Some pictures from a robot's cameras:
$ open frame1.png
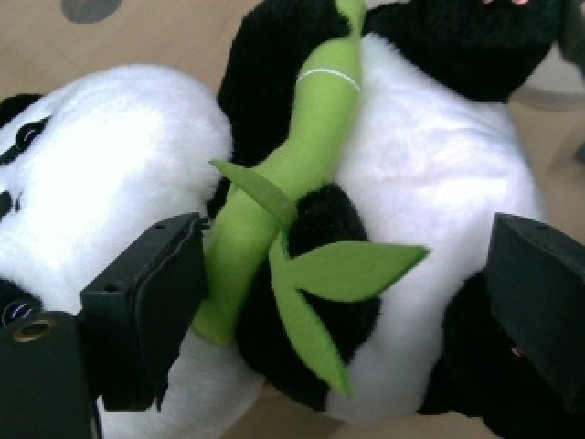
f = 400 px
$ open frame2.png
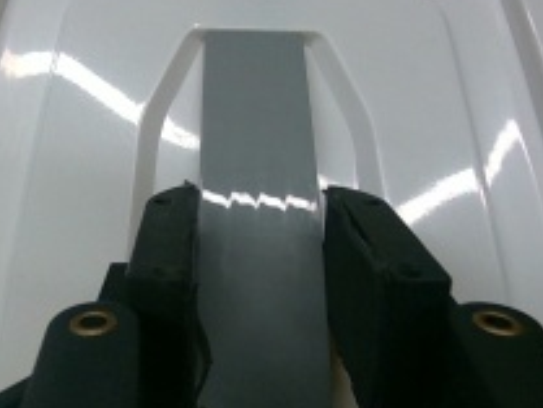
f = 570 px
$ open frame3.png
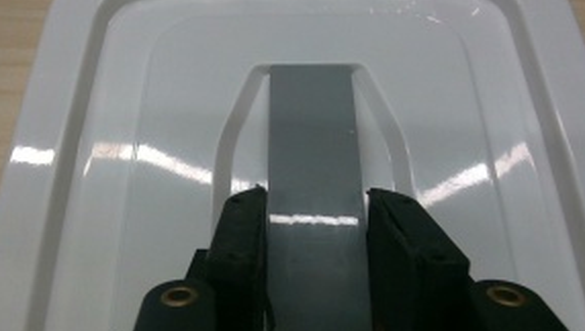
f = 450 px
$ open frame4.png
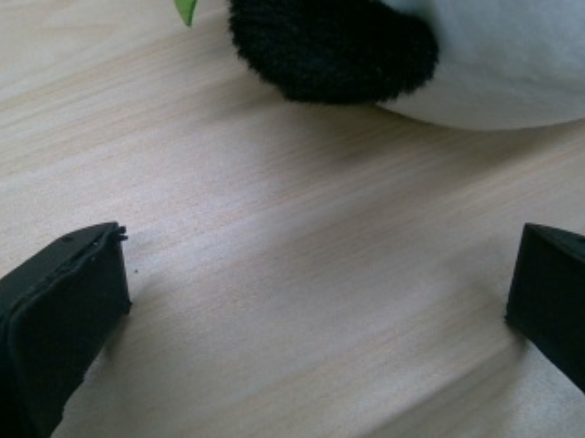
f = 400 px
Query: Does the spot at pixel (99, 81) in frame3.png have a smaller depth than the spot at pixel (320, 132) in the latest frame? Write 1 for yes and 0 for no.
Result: 0
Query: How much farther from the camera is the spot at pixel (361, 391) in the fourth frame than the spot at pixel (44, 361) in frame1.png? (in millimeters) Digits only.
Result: 34
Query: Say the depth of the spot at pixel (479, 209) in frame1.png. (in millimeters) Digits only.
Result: 109
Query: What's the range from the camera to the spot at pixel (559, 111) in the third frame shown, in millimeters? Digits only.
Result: 140
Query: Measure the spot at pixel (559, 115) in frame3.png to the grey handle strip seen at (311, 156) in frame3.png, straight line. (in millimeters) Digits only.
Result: 82
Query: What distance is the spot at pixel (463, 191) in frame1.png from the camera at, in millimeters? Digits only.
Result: 110
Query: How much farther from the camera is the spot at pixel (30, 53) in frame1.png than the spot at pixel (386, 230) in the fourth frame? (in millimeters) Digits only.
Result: 176
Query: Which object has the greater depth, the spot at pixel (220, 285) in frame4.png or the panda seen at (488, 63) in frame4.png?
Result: spot at pixel (220, 285) in frame4.png
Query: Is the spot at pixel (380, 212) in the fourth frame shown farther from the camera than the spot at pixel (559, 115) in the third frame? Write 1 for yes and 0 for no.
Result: 0
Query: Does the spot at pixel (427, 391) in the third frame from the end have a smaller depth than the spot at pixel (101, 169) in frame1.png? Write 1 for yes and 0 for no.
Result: 1
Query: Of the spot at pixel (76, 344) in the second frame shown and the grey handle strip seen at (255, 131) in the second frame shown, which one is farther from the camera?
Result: grey handle strip seen at (255, 131) in the second frame shown
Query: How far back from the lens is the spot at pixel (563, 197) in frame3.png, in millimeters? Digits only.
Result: 131
